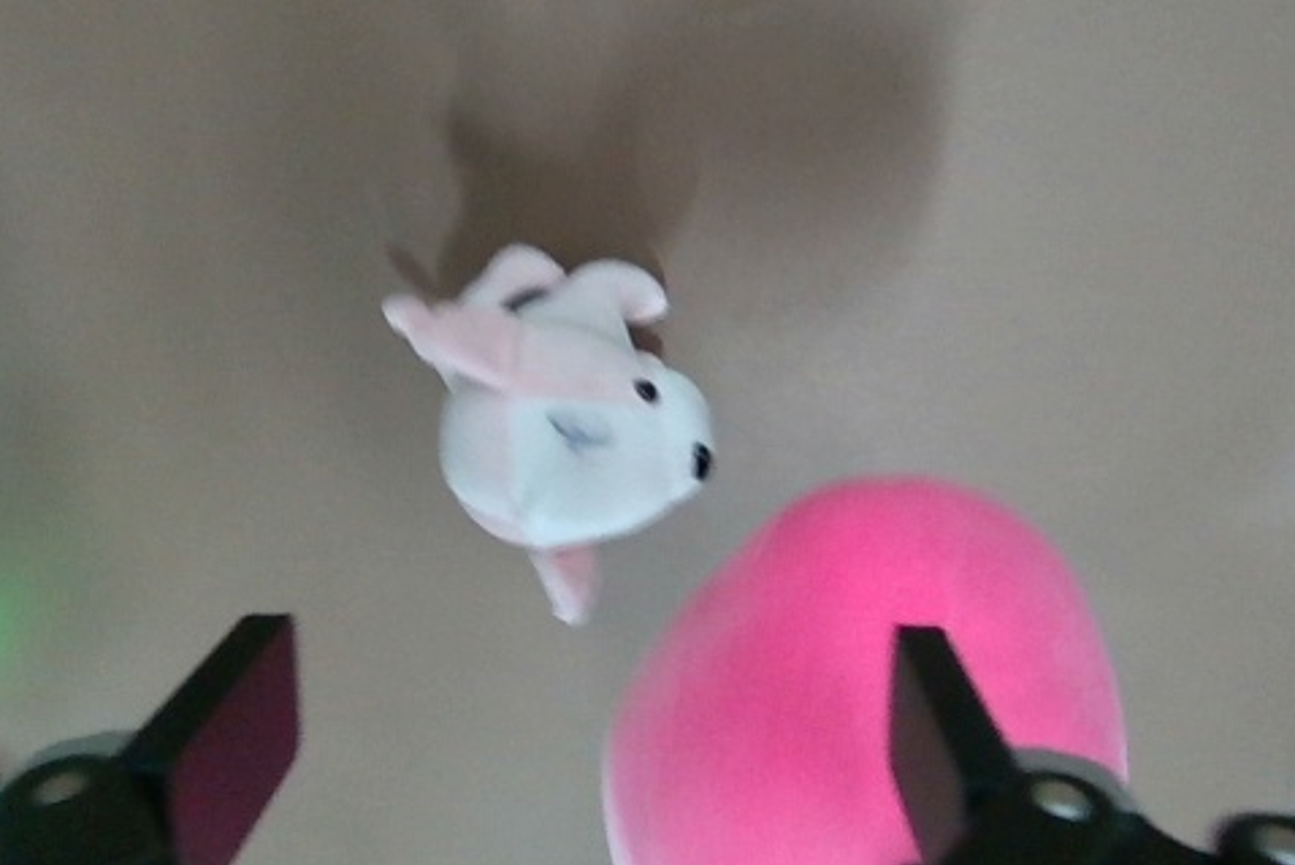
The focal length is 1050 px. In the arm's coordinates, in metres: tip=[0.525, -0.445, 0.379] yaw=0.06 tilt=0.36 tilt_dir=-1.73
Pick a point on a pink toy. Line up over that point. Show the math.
Pink toy: at (751, 801)
Going straight down, the gripper lands at: (698, 104)
Offset right in the picture ~ 0.024 m
Offset up in the picture ~ -0.028 m
Picture right, in the arm's axes = (cos(yaw), sin(yaw)) = (cos(0.06), sin(0.06)) = (0.998, 0.060)
Picture up, in the arm's axes = (-sin(yaw), cos(yaw)) = (-0.060, 0.998)
Move = offset right * picture right + offset up * picture up = 0.024 * (0.998, 0.060) + (-0.028) * (-0.060, 0.998) = (0.026, -0.027) m
Target = tip + move = (0.525, -0.445) + (0.026, -0.027) = (0.551, -0.472) m
Length of the move = sqrt(0.026**2 + (-0.027)**2) = 0.037 m
Lined up before moving (within 0.02 m)? 0.037 >= 0.02, so no
